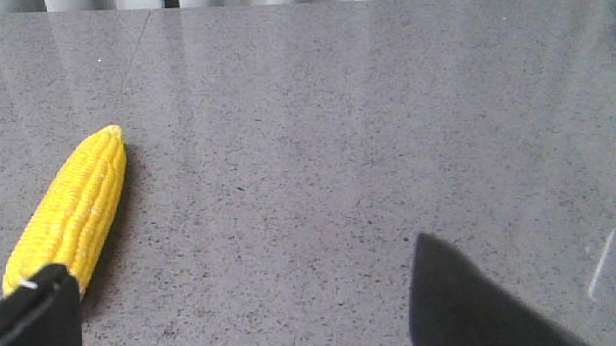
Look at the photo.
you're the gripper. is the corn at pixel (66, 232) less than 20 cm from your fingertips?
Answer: No
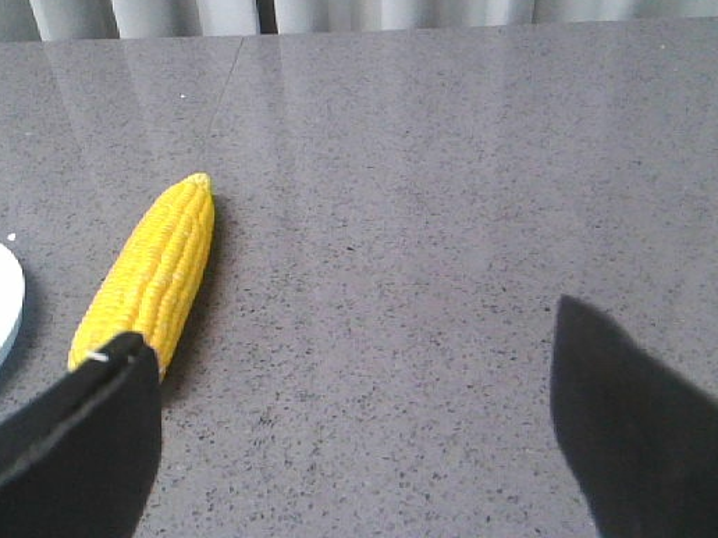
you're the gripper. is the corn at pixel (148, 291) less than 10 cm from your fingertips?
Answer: No
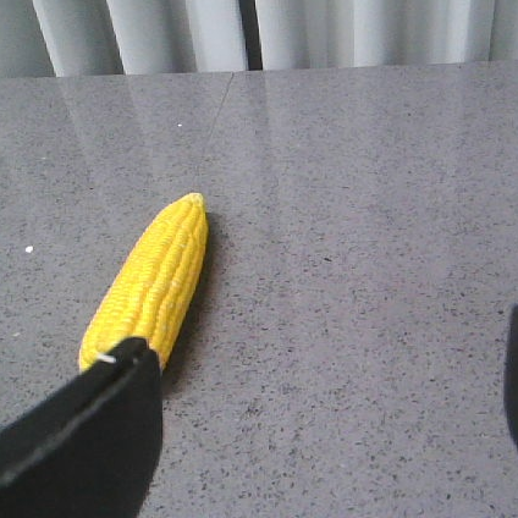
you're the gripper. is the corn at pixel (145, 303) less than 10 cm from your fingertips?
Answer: No
